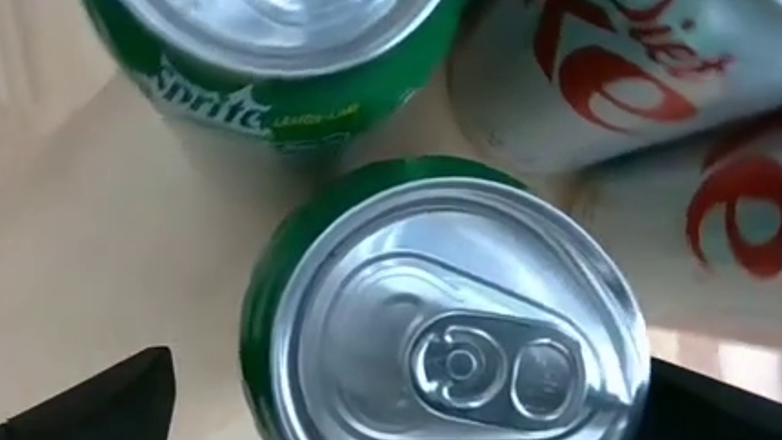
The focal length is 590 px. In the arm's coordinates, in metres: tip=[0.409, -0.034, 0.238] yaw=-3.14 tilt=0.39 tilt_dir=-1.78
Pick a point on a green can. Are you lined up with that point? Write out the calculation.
Green can: pixel (446, 371)
Where the gripper would land: (409, 371)
Error right in the picture ≈ 0.002 m
Error up in the picture ≈ 0.003 m
Picture right, in the arm's axes = (cos(yaw), sin(yaw)) = (cos(-3.14), sin(-3.14)) = (-1.000, -0.002)
Picture up, in the arm's axes = (-sin(yaw), cos(yaw)) = (0.002, -1.000)
Move = error right × picture right + error up × picture up = 0.002 × (-1.000, -0.002) + 0.003 × (0.002, -1.000) = (-0.002, -0.003) m
Goal = tip + move = (0.409, -0.034) + (-0.002, -0.003) = (0.407, -0.037) m
Length of the move = √((-0.002)² + (-0.003)²) = 0.004 m
Lined up (within 0.02 m)? 0.004 < 0.02, so yes
